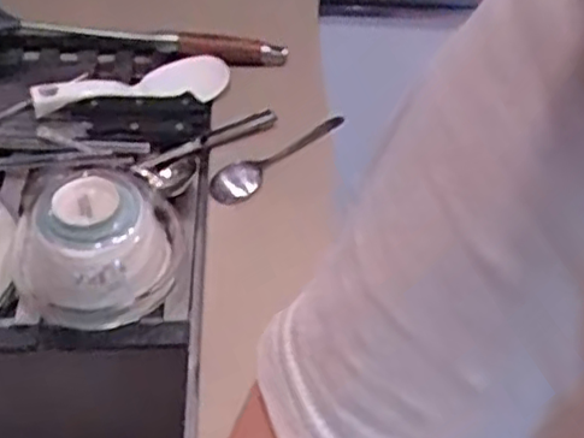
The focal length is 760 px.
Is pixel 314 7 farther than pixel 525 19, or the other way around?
pixel 314 7

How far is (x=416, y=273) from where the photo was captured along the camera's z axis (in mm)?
197

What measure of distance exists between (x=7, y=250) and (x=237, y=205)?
19.5 centimetres

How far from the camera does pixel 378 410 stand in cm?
21.4

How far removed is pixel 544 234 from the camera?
17.5cm

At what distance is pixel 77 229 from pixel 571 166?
0.453m

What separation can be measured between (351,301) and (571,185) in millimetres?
70

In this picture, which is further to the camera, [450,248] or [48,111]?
[48,111]

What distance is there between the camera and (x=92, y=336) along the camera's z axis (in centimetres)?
58.3

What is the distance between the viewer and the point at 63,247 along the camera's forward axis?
0.572 meters

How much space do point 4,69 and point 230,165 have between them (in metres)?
0.239

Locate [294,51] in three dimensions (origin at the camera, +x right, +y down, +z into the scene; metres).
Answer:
(0.003, -0.178, 0.812)

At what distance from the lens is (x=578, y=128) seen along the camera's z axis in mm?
163

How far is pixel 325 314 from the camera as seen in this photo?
0.725 ft

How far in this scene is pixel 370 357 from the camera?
0.210 meters

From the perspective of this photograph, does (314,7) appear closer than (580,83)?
No

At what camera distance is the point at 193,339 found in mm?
610

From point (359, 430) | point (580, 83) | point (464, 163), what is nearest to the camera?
point (580, 83)

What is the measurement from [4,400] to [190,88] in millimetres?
330

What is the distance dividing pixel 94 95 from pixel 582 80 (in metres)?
0.622

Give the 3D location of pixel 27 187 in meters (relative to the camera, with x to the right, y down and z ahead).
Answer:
(-0.233, -0.028, 0.674)

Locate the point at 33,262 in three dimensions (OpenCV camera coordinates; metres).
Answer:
(-0.200, 0.034, 0.590)

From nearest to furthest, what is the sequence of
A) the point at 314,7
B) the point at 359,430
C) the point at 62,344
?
the point at 359,430 < the point at 62,344 < the point at 314,7
